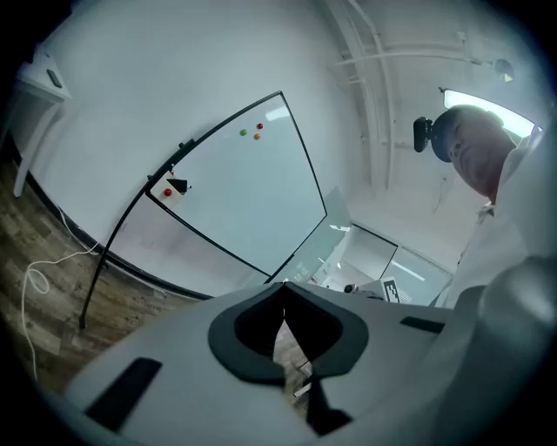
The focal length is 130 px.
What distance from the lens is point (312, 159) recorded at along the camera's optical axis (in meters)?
1.42

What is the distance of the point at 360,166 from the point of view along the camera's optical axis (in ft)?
7.09

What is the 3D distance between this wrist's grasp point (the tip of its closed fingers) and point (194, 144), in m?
0.67

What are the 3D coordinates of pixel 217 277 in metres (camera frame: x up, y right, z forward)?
(-0.604, -0.659, 1.259)

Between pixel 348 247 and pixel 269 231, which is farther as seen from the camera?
pixel 348 247

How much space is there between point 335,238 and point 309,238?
2.093ft

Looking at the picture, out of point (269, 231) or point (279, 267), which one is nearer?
point (269, 231)

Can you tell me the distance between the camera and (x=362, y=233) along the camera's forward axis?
2177 mm

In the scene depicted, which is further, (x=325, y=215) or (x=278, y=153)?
(x=325, y=215)

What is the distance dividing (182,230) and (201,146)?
705 millimetres

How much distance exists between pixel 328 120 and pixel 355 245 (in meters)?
2.02

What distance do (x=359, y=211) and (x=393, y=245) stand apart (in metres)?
0.87

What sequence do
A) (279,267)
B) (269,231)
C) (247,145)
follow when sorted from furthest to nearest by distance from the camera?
(279,267) → (269,231) → (247,145)

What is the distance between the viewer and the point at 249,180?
0.72m

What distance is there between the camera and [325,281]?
7.164 ft

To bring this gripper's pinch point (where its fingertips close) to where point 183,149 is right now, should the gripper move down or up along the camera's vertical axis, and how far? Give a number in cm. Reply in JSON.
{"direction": "up", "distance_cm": 36.7}

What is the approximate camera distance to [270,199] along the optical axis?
0.86m

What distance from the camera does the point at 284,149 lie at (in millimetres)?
769

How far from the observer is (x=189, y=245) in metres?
0.98

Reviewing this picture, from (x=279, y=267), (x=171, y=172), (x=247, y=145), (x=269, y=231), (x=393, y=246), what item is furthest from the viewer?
(x=393, y=246)

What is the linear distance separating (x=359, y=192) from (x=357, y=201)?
0.22 m

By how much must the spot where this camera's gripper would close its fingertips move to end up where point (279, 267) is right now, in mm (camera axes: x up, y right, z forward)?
(-408, -2, 1133)

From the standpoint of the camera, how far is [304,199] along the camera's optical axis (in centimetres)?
105.9

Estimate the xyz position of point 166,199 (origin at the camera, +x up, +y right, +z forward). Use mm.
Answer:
(87, -452, 430)

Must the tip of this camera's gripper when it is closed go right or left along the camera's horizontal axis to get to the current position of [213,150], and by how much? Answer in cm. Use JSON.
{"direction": "left", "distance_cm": 32.2}

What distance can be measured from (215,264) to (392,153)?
2908 mm

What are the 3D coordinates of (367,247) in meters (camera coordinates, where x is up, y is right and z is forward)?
(-0.477, 1.554, 2.032)
